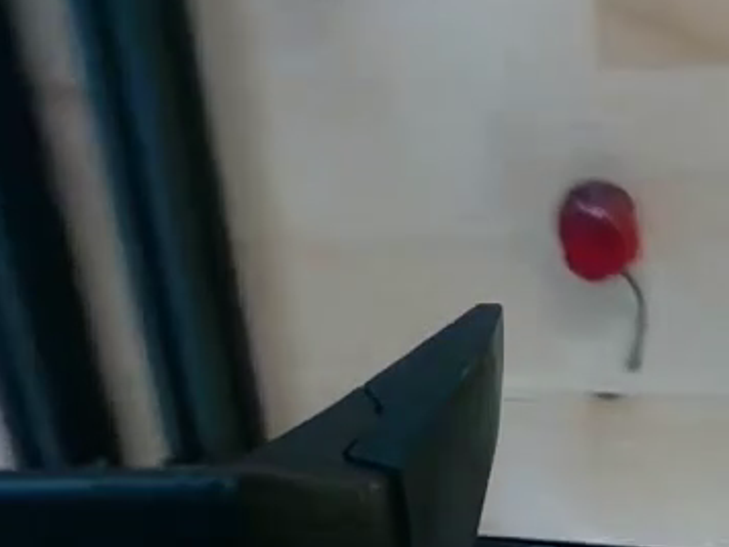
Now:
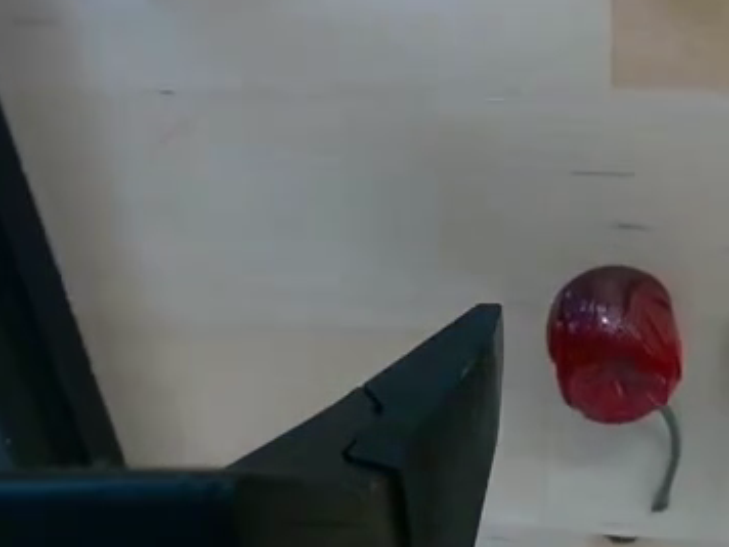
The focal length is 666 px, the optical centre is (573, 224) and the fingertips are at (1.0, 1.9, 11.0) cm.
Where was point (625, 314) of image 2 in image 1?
[604, 214]
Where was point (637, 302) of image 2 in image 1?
[612, 206]
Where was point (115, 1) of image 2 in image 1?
[288, 25]
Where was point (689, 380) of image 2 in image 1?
[648, 259]
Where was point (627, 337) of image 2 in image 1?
[605, 230]
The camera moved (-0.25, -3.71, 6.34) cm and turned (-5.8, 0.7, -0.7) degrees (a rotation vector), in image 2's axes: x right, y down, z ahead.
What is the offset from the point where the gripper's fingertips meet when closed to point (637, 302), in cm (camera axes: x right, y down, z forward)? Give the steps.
Same point in image 1: (612, 206)
Lens distortion: small
Corrected for the turn = (612, 206) rotated by (5.8, -0.7, 0.7) degrees = (605, 139)
Disparity in y = 139 - 302 = -163 px
Pixels from centre = 139 - 224 = -85 px
Depth = (focal length × move down - pixels from centre × move ahead) / disparity = (666 × (-3.71) - (-85) × 6.34) / (-163) = (-2470.86 - (-538.9)) / (-163) = -1931.96 / (-163) = 11.9 cm
Right of the camera = (x - centre x) × depth / focal length = (637 - 573) × 11.9 / 666 = 1.1 cm
Down from the camera = (y - centre y) × depth / focal length = (302 - 224) × 11.9 / 666 = 1.4 cm
Offset = (right, down, depth) - fingertips = (1.1, 1.4, 11.9) - (1.0, 1.9, 11.0) = (0.1, -0.5, 0.9) cm
Between the fingers? maybe
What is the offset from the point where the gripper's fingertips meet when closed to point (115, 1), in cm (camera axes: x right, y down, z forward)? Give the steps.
Same point in image 1: (288, 25)
Lens distortion: small
Corrected for the turn = (288, 25) rotated by (5.8, -0.7, 0.7) degrees = (271, -56)
Disparity in x = 271 - 115 = 156 px
Pixels from centre = 271 - 573 = -302 px
Depth = (focal length × move right - pixels from centre × move ahead) / disparity = (666 × (-0.25) - (-302) × 6.34) / 156 = (-166.5 - (-1914.68)) / 156 = 1748.18 / 156 = 11.2 cm
Right of the camera = (x - centre x) × depth / focal length = (115 - 573) × 11.2 / 666 = -7.7 cm
Down from the camera = (y - centre y) × depth / focal length = (1 - 224) × 11.2 / 666 = -3.8 cm
Offset = (right, down, depth) - fingertips = (-7.7, -3.8, 11.2) - (1.0, 1.9, 11.0) = (-8.7, -5.7, 0.2) cm
Between the fingers? no
